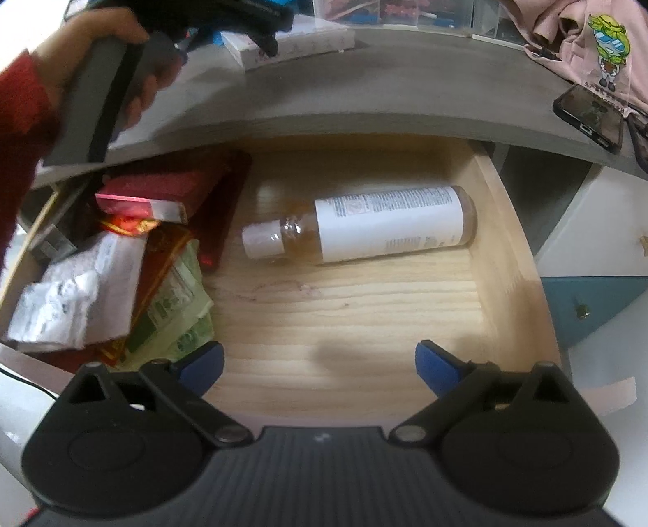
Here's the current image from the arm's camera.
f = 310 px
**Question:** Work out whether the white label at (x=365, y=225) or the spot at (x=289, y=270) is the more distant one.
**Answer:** spot at (x=289, y=270)

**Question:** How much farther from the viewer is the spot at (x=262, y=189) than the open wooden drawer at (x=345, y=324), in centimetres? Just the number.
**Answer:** 8.2

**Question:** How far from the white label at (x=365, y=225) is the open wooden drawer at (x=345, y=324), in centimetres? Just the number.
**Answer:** 7.1

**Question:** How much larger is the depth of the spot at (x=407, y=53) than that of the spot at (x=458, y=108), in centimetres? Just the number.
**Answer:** 7.6

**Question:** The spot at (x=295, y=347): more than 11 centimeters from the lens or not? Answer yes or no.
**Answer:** yes

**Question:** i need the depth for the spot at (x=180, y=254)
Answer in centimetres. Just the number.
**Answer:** 23.8

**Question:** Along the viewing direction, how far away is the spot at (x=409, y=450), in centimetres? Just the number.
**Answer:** 4.9

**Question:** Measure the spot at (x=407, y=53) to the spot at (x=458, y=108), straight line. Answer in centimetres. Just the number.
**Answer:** 13.6

